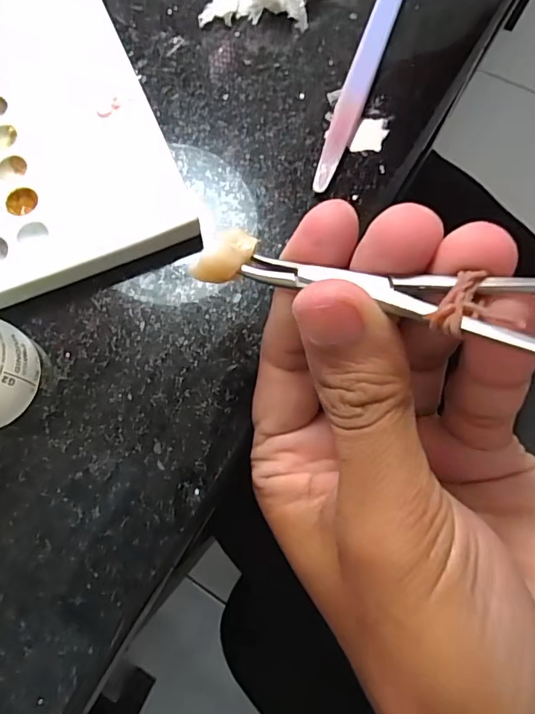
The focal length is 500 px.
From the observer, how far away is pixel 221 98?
0.588ft

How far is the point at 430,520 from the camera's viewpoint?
10.7 cm

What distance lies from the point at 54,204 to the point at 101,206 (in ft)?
0.050

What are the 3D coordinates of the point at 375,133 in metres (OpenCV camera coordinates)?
(0.037, -0.079, 0.177)

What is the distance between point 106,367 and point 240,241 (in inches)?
2.40

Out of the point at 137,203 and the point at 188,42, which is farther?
the point at 188,42

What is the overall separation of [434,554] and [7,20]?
22.2 cm

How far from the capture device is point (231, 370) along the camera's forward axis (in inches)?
5.98

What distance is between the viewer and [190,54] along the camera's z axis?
0.603 ft

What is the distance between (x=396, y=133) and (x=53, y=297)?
0.131m

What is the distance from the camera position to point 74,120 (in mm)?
162

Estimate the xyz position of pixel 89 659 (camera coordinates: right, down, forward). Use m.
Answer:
(-0.046, 0.077, 0.130)

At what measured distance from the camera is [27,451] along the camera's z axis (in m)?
0.143

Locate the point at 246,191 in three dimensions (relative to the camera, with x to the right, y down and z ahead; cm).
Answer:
(-0.7, -5.7, 16.9)

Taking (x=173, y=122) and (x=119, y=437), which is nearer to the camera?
(x=119, y=437)

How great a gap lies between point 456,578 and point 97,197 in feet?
0.462

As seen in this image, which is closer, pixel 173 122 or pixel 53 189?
pixel 53 189

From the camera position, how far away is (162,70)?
181 mm

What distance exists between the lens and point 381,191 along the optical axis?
170 millimetres

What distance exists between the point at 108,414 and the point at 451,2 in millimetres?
206

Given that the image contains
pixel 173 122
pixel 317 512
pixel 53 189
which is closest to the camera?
pixel 317 512

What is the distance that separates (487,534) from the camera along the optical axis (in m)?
0.115

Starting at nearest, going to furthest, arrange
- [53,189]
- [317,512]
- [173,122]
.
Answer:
[317,512]
[53,189]
[173,122]
